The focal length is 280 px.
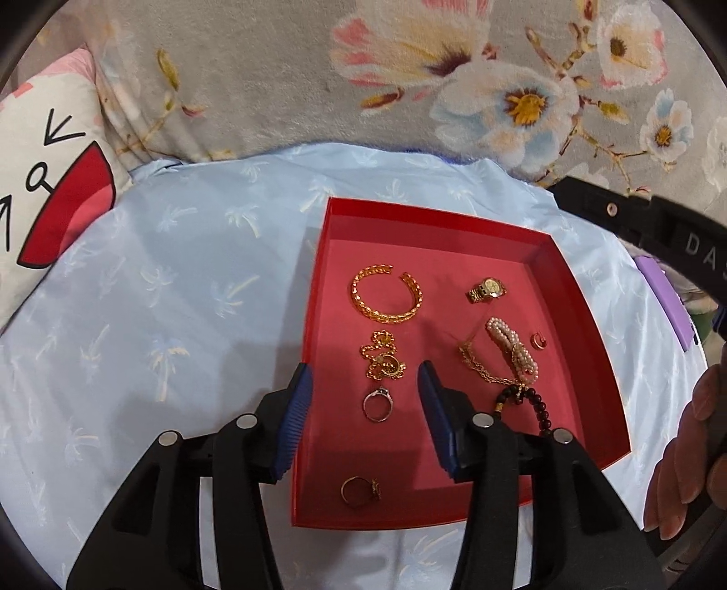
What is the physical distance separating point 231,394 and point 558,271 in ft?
1.036

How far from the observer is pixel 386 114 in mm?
311

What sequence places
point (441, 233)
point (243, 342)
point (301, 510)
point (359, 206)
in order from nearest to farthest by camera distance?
1. point (301, 510)
2. point (243, 342)
3. point (359, 206)
4. point (441, 233)

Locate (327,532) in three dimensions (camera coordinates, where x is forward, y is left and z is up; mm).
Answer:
(120, 22, -141)

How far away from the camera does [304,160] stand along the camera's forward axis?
332 millimetres

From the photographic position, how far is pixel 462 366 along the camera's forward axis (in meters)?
0.204

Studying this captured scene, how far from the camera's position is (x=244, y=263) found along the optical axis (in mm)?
232

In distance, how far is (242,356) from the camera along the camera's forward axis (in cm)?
18.6

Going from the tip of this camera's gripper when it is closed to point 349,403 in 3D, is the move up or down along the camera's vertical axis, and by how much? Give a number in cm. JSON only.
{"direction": "down", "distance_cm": 3.8}

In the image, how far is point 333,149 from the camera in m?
0.346

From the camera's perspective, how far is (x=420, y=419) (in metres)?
0.176

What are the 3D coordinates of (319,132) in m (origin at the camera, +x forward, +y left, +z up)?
(0.336, 0.062, 0.225)

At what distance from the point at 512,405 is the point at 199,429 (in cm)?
23.0

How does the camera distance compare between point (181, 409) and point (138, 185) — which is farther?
point (138, 185)

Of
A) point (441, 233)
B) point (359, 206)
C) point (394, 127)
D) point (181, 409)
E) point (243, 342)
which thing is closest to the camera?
point (181, 409)

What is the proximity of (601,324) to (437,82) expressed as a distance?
0.363m

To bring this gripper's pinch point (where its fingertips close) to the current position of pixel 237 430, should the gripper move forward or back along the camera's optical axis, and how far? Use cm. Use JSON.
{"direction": "back", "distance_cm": 6.0}

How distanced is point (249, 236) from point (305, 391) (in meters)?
0.189

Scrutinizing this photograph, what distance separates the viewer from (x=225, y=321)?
0.199m

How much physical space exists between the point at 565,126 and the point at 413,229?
0.316m

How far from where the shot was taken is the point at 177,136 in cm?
29.7

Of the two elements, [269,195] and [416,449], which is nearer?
[416,449]

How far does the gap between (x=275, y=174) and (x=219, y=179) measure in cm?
7.3

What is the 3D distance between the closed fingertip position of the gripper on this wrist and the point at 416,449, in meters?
0.082

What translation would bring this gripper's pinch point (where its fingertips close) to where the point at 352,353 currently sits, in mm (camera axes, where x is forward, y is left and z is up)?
(70, 8, -8)

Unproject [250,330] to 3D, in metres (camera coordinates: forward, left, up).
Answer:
(0.199, 0.086, -0.027)

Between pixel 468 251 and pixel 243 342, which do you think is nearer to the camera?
pixel 243 342
